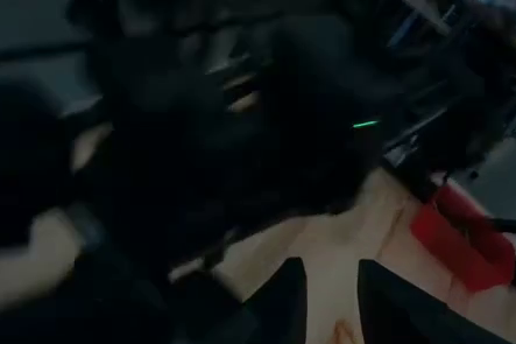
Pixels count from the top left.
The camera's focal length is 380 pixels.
To fit around the red basket @ [478, 254], the fingers should spread 18.7 centimeters.
From the look of it, the red basket @ [478, 254] is 63.2 centimeters from the camera.
